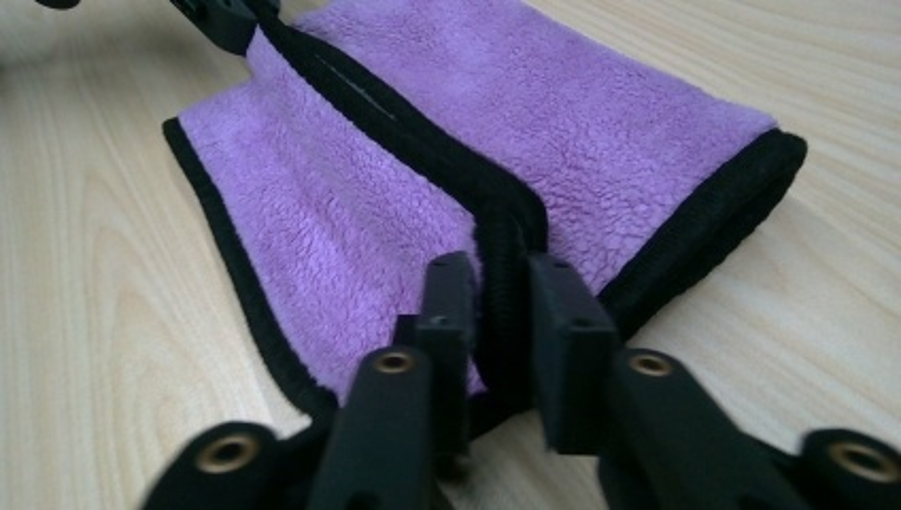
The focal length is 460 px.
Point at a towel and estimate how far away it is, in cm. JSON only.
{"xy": [430, 120], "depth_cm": 17.4}
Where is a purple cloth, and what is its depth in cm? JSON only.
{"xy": [604, 132], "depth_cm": 14.4}
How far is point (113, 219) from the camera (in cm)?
19.5
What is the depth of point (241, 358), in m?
0.146
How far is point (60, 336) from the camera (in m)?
0.164
